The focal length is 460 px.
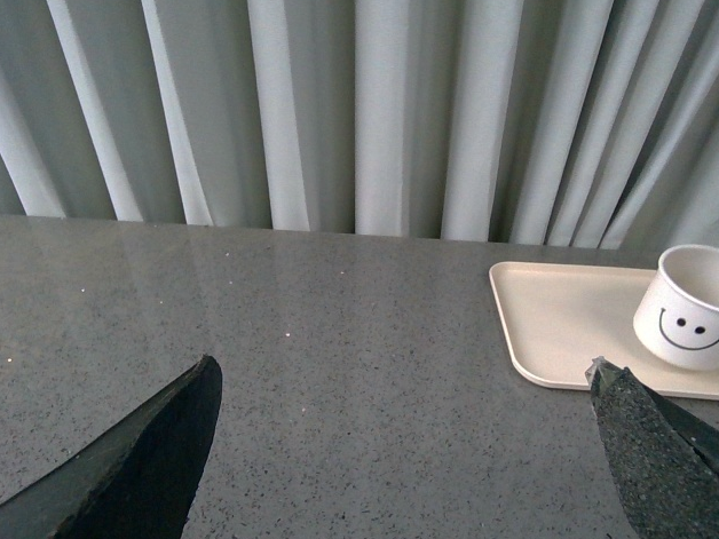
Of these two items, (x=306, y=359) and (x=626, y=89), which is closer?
(x=306, y=359)

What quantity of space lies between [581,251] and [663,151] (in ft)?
0.544

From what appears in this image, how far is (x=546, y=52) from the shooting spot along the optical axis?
1.822ft

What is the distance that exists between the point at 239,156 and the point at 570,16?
0.462m

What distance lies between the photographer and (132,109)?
643 millimetres

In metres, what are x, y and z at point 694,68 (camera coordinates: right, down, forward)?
(0.396, -0.238, 0.539)

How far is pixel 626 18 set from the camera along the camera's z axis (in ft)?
1.641

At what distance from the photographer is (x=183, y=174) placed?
66.2 cm

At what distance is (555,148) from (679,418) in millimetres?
585

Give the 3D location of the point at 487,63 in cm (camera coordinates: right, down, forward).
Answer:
(15.2, -24.6, 54.6)

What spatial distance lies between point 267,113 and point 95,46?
228 mm

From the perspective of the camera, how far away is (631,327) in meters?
0.506

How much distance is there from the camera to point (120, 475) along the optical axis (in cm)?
6.5

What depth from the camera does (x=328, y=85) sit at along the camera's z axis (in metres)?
0.608

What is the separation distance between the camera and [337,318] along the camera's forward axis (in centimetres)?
51.7

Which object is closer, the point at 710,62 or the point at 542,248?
the point at 710,62

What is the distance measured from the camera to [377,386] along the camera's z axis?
42.3 centimetres

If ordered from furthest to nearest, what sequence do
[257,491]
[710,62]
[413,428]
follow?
1. [710,62]
2. [413,428]
3. [257,491]

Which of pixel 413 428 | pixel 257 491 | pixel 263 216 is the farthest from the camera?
pixel 263 216

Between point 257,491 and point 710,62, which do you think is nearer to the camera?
point 257,491

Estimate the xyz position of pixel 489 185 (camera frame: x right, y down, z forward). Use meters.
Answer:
(0.183, -0.118, 0.645)

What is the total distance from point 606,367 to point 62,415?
0.439 meters

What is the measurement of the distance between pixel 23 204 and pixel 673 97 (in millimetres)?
966
